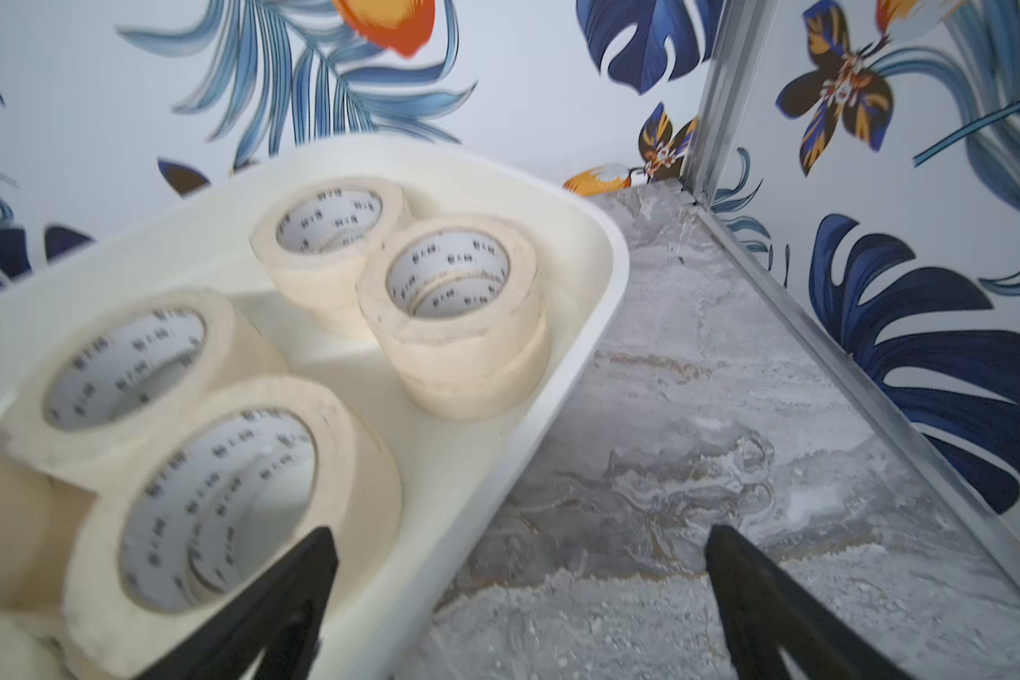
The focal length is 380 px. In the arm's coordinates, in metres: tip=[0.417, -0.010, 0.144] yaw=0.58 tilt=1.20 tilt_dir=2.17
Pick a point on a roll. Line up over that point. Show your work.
Roll: at (175, 345)
Going straight down, the gripper lands at: (543, 626)
Offset right in the picture ≈ -0.218 m
Offset up in the picture ≈ 0.121 m
Picture right, in the arm's axes = (cos(yaw), sin(yaw)) = (cos(0.58), sin(0.58)) = (0.836, 0.548)
Picture up, in the arm's axes = (-sin(yaw), cos(yaw)) = (-0.548, 0.836)
Move = offset right × picture right + offset up × picture up = -0.218 × (0.836, 0.548) + 0.121 × (-0.548, 0.836) = (-0.249, -0.018) m
New position = tip + move = (0.417, -0.010) + (-0.249, -0.018) = (0.168, -0.028) m
Distance to move = √((-0.249)² + (-0.018)²) = 0.250 m
Lined up before moving (within 0.02 m)? 0.250 ≥ 0.02, so no
